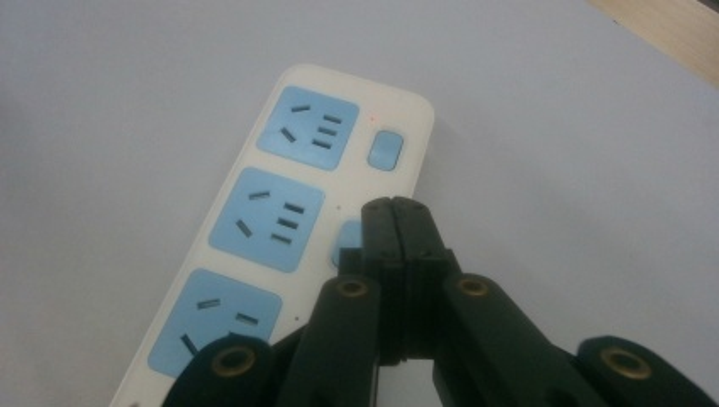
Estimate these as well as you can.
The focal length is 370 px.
How wide must the gripper open to fit around the blue switch at (382, 156)? Round it.
=> 1cm.
What distance is there between the blue switch at (382, 156) and the white power strip at (336, 148)?
(a) 2cm (b) 3cm
=> (a) 2cm
Please report the distance between the lens and the white power strip at (336, 148).
(a) 15cm (b) 22cm
=> (a) 15cm
